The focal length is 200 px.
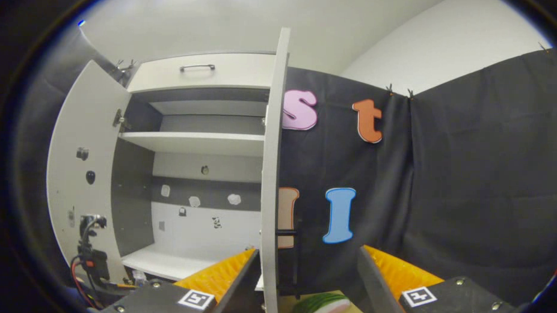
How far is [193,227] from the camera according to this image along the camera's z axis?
0.657 meters

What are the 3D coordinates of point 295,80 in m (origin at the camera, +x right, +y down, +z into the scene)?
(0.078, -0.464, 0.958)

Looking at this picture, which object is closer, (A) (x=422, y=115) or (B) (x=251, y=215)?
(B) (x=251, y=215)

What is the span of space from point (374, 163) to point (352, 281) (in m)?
0.753

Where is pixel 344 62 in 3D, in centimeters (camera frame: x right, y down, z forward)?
(87.2, -154.2, 234.5)

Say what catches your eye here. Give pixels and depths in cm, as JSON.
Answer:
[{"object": "watermelon-slice toy", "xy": [319, 309], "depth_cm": 55.9}]

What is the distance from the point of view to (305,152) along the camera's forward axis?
0.862m

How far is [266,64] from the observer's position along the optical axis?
1.686 feet

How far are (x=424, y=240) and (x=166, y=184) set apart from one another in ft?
4.066

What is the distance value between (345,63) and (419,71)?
146.0cm

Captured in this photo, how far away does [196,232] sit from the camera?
0.655 m

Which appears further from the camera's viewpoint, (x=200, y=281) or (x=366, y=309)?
(x=366, y=309)

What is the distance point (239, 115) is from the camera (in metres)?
0.725

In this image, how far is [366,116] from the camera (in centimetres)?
93.1

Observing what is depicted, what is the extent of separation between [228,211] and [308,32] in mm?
2251

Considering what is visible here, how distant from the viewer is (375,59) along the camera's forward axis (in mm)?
1734

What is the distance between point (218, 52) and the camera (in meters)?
0.513
